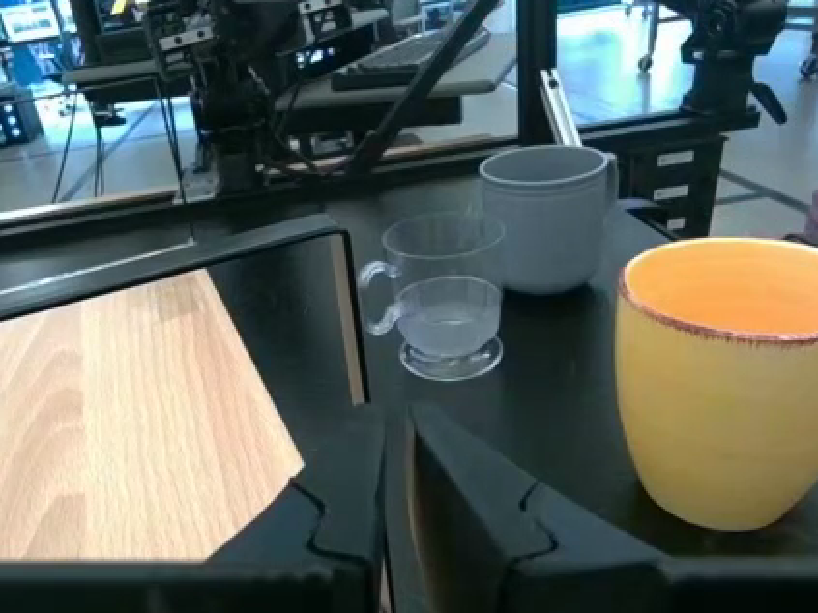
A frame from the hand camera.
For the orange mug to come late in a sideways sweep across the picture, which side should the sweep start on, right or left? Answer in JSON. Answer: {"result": "left"}
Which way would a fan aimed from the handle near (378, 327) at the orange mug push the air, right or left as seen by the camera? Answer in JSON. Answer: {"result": "right"}
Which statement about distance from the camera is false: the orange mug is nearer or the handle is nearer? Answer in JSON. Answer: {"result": "the handle is nearer"}
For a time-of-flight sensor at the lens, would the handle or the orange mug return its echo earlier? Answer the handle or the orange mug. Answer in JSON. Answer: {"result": "the orange mug"}
